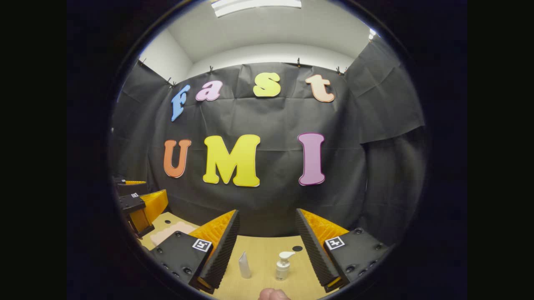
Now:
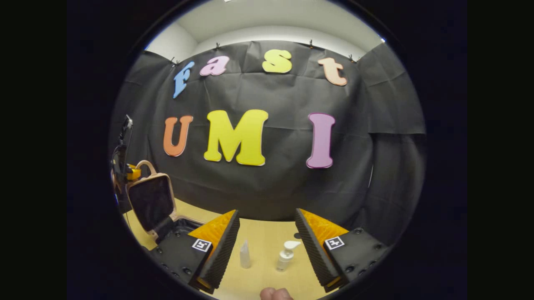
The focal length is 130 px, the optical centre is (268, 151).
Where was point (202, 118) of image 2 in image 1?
[200, 143]
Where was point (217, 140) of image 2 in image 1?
[214, 164]
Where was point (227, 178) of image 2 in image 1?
[225, 199]
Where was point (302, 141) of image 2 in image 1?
[293, 161]
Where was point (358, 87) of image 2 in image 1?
[346, 100]
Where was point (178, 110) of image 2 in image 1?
[176, 133]
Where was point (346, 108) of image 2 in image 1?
[335, 124]
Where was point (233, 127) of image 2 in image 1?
[229, 152]
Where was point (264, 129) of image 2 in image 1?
[257, 153]
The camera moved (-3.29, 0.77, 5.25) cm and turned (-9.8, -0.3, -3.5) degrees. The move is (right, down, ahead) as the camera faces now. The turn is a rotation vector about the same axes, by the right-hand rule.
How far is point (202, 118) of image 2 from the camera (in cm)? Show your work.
Match in image 1: (200, 143)
Lens distortion: too large to triangulate
Depth ≈ 75.6 cm
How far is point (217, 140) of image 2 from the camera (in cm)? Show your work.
Match in image 1: (214, 164)
Lens distortion: small
With the camera's turn undone = (214, 164) rotated by (9.8, 0.3, 3.5) degrees = (215, 138)
Shift in x = 215 - 217 = -2 px, too small to triangulate
Depth ≈ 71.8 cm
